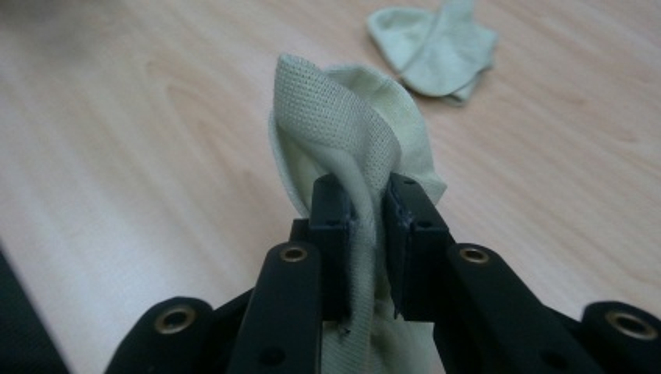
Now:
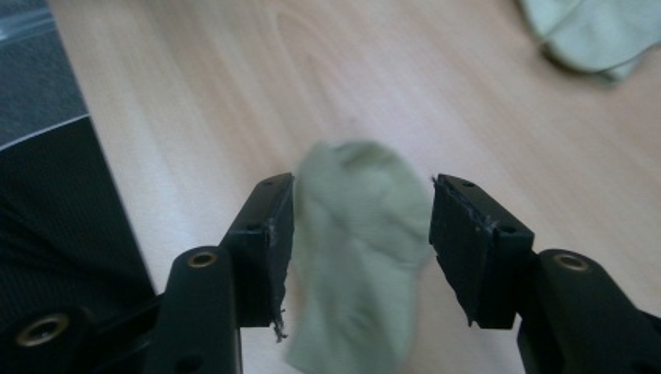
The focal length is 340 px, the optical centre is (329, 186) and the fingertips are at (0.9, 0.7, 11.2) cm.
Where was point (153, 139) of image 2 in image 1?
[57, 228]
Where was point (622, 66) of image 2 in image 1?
[464, 88]
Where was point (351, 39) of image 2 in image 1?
[237, 100]
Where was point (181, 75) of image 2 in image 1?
[78, 160]
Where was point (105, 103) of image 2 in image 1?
[1, 201]
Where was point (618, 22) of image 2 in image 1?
[455, 53]
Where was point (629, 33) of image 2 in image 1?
[463, 61]
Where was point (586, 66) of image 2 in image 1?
[436, 92]
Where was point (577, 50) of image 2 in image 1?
[427, 80]
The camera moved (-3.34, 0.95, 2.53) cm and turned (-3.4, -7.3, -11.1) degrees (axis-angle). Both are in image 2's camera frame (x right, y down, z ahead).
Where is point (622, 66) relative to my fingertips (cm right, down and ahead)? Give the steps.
Same point in image 1: (464, 88)
Lens distortion: small
Corrected for the turn = (464, 88) rotated by (3.4, 7.3, 11.1) degrees = (540, 93)
Shift in x = 540 − 622 = -82 px
Pixels from centre = 540 − 329 = 211 px
Depth = (focal length × move right − pixels from centre × move ahead) / shift = (340 × (-3.34) − 211 × 2.53) / (-82) = (-1135.6 − 533.83) / (-82) = -1669.43 / (-82) = 20.4 cm
Right of the camera ≈ 17.7 cm
Down from the camera ≈ -7.3 cm
Offset = (right, down, depth) − fingertips = (17.7, -7.3, 20.4) − (0.9, 0.7, 11.2) = (16.8, -8.0, 9.2) cm
If I closed now, would that point be between the fingertips? no
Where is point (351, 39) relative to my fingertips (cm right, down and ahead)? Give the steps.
Same point in image 1: (237, 100)
Lens distortion: small
Corrected for the turn = (237, 100) rotated by (3.4, 7.3, 11.1) degrees = (301, 69)
Shift in x = 301 − 351 = -50 px
Pixels from centre = 301 − 329 = -28 px
Depth = (focal length × move right − pixels from centre × move ahead) / shift = (340 × (-3.34) − (-28) × 2.53) / (-50) = (-1135.6 − (-70.84)) / (-50) = -1064.76 / (-50) = 21.3 cm
Right of the camera = (x − centre x) × depth / focal length = (351 − 329) × 21.3 / 340 = 1.4 cm
Down from the camera = (y − centre y) × depth / focal length = (39 − 186) × 21.3 / 340 = -9.2 cm
Offset = (right, down, depth) − fingertips = (1.4, -9.2, 21.3) − (0.9, 0.7, 11.2) = (0.5, -9.9, 10.1) cm
If I closed now, would that point be between the fingertips? no
